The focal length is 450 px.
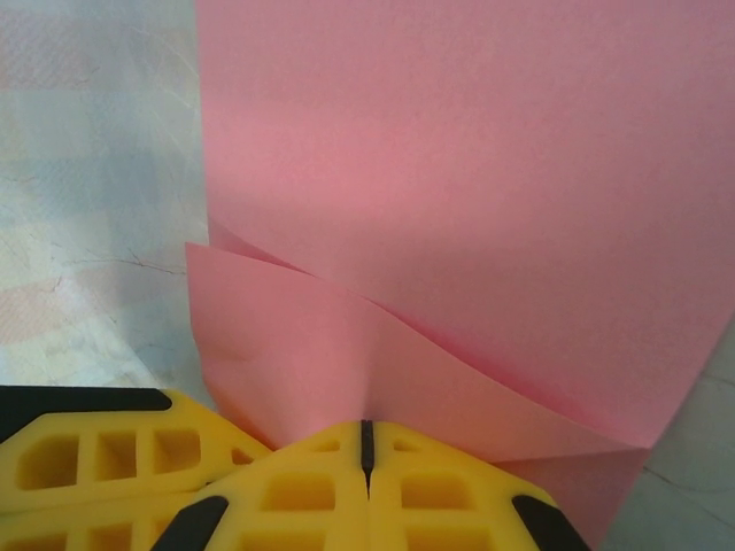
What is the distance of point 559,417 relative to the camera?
6.6 centimetres

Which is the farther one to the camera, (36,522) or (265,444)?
(265,444)

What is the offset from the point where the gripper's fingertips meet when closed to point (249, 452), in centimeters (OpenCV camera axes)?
(-2.9, 0.7, 1.6)

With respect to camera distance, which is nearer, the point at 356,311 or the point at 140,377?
the point at 356,311

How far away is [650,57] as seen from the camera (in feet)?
0.160

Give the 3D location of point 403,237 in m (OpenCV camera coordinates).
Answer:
(0.007, -0.007, 0.075)

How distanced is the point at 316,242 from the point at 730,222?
6.3 centimetres

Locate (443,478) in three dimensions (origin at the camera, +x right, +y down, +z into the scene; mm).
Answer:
(13, 31, 70)

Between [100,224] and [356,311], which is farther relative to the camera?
[100,224]

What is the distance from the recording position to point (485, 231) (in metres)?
0.066

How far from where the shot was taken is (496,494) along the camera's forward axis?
6.3cm

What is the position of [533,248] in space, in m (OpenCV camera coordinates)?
(0.024, -0.004, 0.063)

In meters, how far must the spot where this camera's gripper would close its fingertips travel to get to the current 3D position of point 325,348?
0.022

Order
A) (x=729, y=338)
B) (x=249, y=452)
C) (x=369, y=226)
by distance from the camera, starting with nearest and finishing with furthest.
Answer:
(x=729, y=338) → (x=369, y=226) → (x=249, y=452)

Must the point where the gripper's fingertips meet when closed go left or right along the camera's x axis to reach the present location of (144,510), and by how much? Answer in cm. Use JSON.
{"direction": "left", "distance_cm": 4.5}

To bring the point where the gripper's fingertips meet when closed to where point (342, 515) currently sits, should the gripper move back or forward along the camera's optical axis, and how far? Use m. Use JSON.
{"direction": "back", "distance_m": 0.034}

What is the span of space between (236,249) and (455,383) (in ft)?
0.193

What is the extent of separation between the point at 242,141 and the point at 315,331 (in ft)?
0.137

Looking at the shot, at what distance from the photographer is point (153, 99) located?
0.108 meters

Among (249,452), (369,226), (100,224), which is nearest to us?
(369,226)

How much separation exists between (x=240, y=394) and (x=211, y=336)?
0.017 metres

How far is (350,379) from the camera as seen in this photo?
0.301 feet

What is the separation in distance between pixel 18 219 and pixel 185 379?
0.410 feet

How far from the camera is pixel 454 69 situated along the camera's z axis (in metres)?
0.062

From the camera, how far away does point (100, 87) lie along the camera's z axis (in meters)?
0.122

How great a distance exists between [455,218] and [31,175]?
177 mm

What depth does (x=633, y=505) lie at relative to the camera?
64 millimetres
